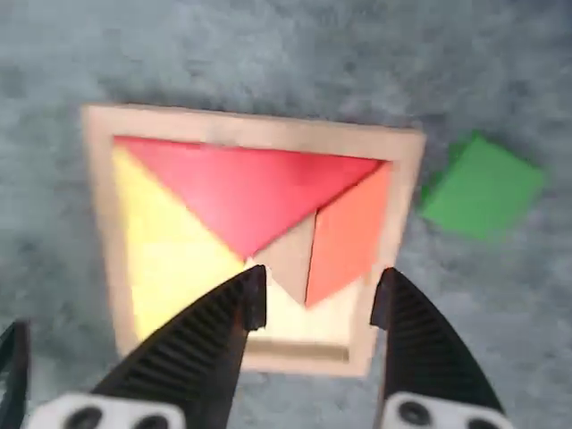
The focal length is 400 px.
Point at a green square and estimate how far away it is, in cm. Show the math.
Location: (483, 188)
Opposite edges: (456, 230), (505, 148)
Size in pixels = sqrt((505 - 456)**2 + (230 - 148)**2) = 96 px
Physical size ~ 3.4 cm
Distance = focal length * physical size / size in pixels = 400 * 3.4 / 96 = 14.2 cm
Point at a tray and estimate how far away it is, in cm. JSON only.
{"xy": [251, 125], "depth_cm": 14.4}
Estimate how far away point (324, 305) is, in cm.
18.4
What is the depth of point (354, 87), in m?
0.142
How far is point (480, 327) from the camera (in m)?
0.188
